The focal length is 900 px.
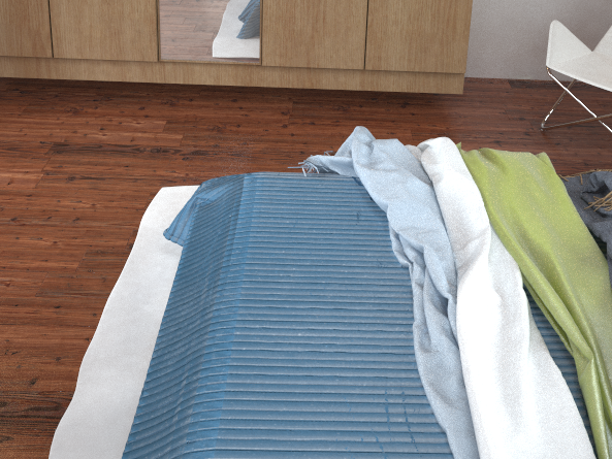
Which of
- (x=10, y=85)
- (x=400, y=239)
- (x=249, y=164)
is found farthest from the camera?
(x=10, y=85)

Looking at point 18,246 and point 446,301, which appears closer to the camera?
point 446,301

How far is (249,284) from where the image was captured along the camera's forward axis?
220 centimetres

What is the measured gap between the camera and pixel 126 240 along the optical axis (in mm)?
2963

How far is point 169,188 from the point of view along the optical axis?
10.7ft

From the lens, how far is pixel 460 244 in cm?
232

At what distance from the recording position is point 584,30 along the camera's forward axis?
4.29 metres

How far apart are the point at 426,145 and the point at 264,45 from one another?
1246mm

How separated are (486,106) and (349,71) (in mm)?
700

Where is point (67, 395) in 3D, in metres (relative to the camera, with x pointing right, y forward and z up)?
(-0.58, 2.31, -0.40)

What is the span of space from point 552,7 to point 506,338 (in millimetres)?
2738

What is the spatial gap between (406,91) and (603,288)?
1.96 meters

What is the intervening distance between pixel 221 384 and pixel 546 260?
2.75ft

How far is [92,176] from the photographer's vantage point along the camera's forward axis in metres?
3.35

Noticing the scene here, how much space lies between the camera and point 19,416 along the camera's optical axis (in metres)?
2.25

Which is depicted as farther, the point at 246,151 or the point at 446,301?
the point at 246,151

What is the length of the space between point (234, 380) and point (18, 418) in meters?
0.65

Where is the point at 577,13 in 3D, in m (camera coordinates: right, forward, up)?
(1.33, 4.25, 1.05)

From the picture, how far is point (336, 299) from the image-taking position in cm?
215

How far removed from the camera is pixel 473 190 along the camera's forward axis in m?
2.45

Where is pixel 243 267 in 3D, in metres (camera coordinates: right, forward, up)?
(-0.15, 2.27, -0.09)

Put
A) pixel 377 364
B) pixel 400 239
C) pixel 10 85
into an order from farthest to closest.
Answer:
pixel 10 85, pixel 400 239, pixel 377 364
